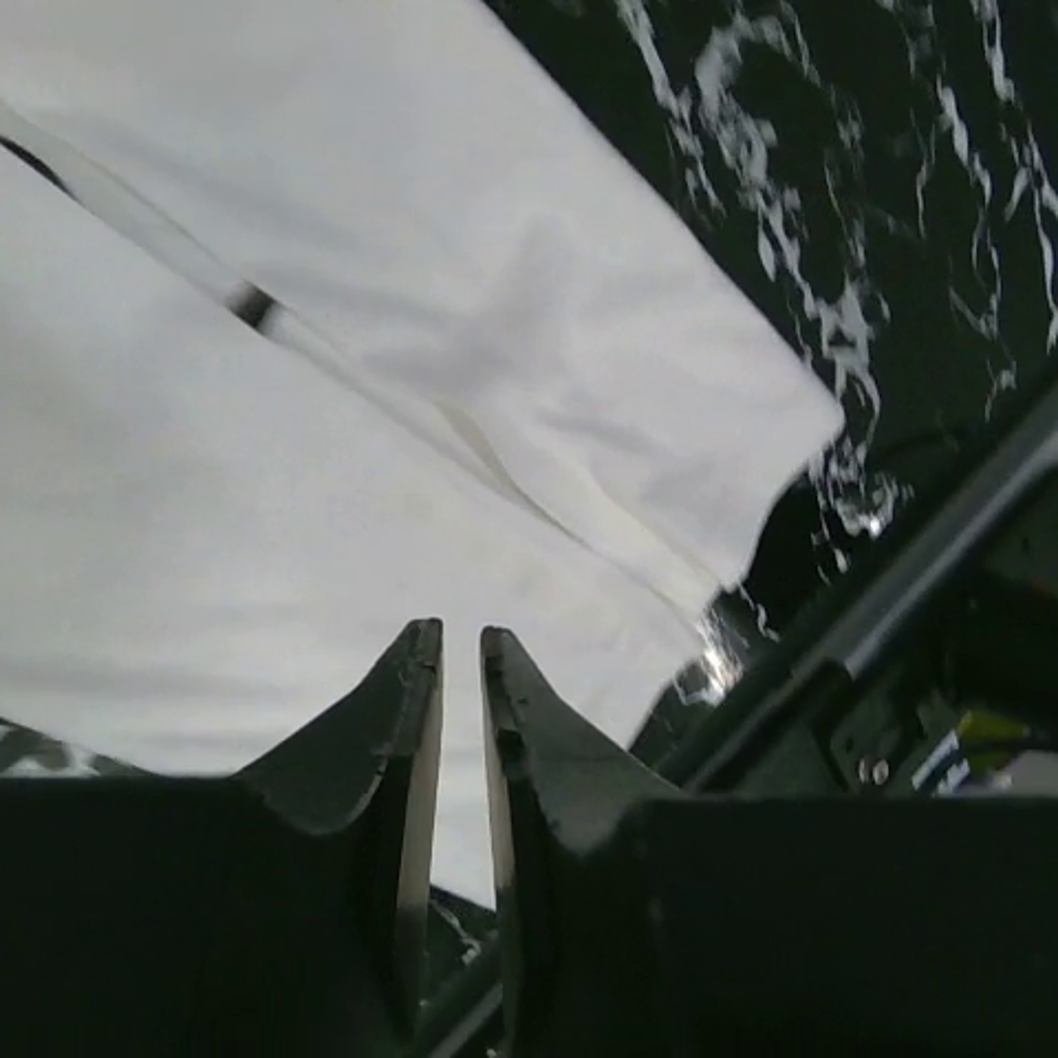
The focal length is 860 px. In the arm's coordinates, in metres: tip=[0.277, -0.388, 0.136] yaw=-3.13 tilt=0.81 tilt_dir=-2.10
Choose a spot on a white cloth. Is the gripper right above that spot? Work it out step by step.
White cloth: pixel (142, 527)
Spot straight below the gripper: (268, 530)
Error right in the picture ≈ -0.036 m
Error up in the picture ≈ 0.003 m
Picture right, in the arm's axes = (cos(yaw), sin(yaw)) = (cos(-3.13), sin(-3.13)) = (-1.000, -0.012)
Picture up, in the arm's axes = (-sin(yaw), cos(yaw)) = (0.012, -1.000)
Move = error right × picture right + error up × picture up = -0.036 × (-1.000, -0.012) + 0.003 × (0.012, -1.000) = (0.036, -0.003) m
Target = tip + move = (0.277, -0.388) + (0.036, -0.003) = (0.313, -0.391) m
Distance to move = √(0.036² + (-0.003)²) = 0.036 m
Lined up (within 0.02 m)? 0.036 ≥ 0.02, so no
